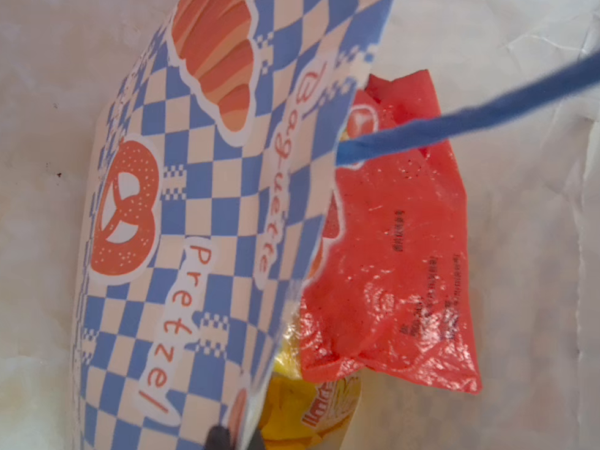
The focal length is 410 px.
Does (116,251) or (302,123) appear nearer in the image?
(302,123)

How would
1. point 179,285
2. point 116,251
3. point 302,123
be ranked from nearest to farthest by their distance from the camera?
1. point 302,123
2. point 179,285
3. point 116,251

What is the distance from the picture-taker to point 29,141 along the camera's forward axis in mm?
266

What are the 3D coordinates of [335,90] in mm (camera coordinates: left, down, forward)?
(-6, -25, 85)

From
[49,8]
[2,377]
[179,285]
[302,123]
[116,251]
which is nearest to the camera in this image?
[302,123]

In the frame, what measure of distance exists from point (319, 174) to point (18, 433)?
0.285 meters

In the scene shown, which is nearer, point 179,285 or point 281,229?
point 281,229

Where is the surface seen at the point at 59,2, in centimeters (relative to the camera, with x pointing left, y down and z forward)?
(18.6, -16.2, 28.7)

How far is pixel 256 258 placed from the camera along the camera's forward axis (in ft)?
0.332

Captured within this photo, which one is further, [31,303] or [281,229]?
[31,303]

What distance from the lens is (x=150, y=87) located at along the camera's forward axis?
150 mm

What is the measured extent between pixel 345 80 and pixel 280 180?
1.00 inches

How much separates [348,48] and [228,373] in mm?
73

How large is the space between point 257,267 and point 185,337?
0.030 metres

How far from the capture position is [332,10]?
9.2 cm

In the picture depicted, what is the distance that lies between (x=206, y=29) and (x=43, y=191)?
210 mm

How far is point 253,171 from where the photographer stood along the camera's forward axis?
0.109m

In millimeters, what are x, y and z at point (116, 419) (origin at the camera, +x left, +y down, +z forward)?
(56, 55, 117)

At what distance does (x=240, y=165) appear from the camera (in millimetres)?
113

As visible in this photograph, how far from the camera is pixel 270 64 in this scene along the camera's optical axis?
0.108m

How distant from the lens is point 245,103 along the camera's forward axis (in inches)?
4.50

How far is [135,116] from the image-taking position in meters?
0.155
